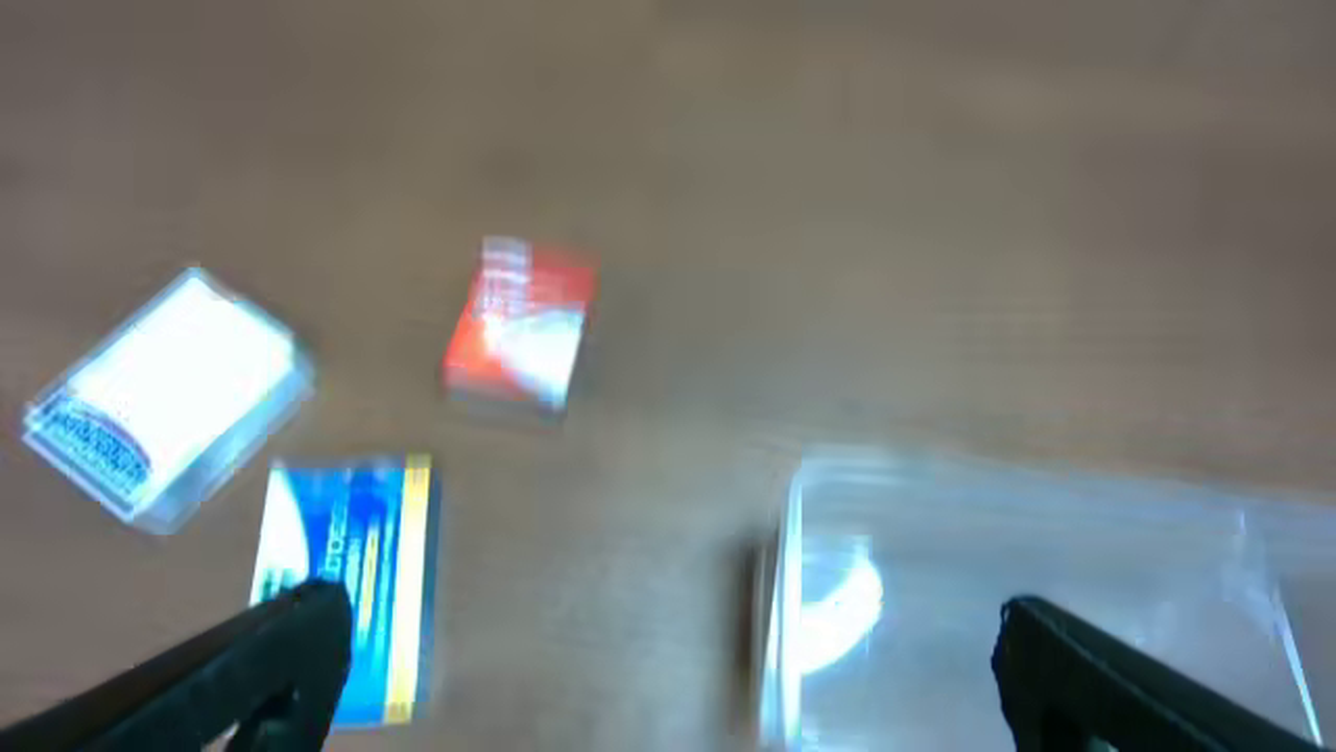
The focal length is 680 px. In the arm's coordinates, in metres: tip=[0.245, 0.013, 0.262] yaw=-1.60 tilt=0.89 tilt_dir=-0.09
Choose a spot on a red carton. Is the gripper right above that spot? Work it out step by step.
Red carton: at (512, 347)
Going straight down, the gripper lands at: (621, 671)
Offset right in the picture ~ -0.068 m
Offset up in the picture ~ 0.163 m
Picture right, in the arm's axes = (cos(yaw), sin(yaw)) = (cos(-1.60), sin(-1.60)) = (-0.029, -1.000)
Picture up, in the arm's axes = (-sin(yaw), cos(yaw)) = (1.000, -0.029)
Move = offset right * picture right + offset up * picture up = -0.068 * (-0.029, -1.000) + 0.163 * (1.000, -0.029) = (0.165, 0.063) m
Goal = tip + move = (0.245, 0.013) + (0.165, 0.063) = (0.410, 0.076) m
Length of the move = sqrt(0.165**2 + 0.063**2) = 0.177 m
Lined up (within 0.02 m)? 0.177 >= 0.02, so no
